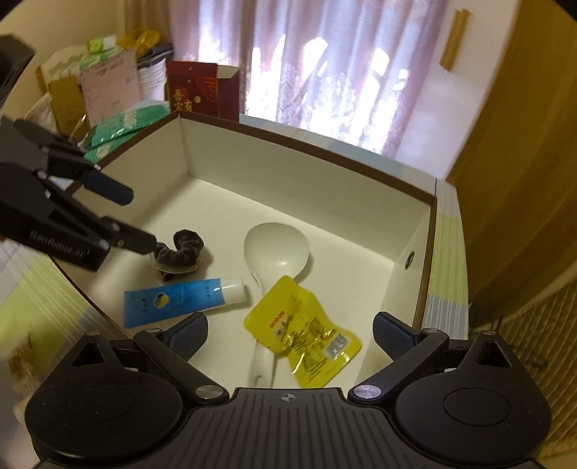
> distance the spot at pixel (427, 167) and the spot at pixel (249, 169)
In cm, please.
Estimated: 57.5cm.
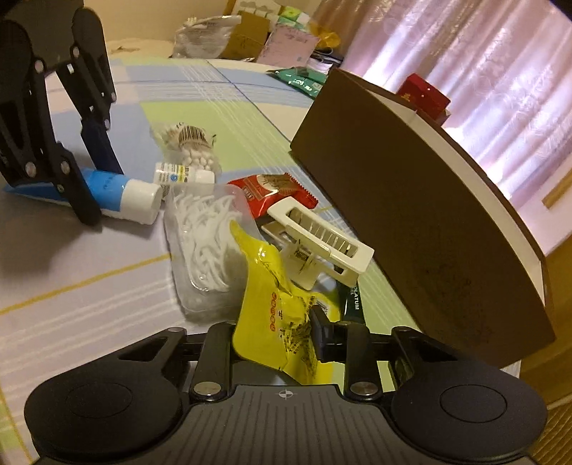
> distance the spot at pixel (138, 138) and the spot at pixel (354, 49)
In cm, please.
Estimated: 170.8cm.
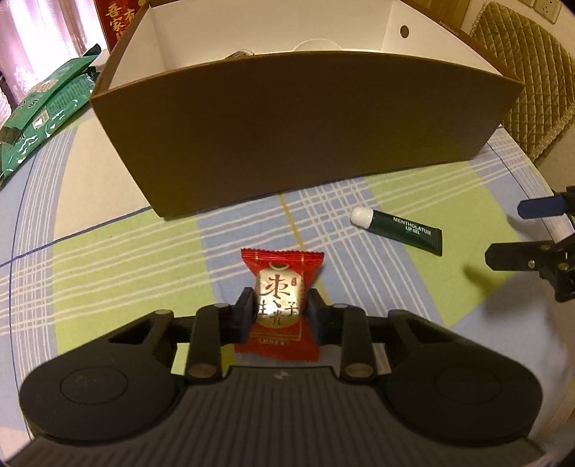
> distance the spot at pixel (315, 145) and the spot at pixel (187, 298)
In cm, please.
Estimated: 13.5cm.
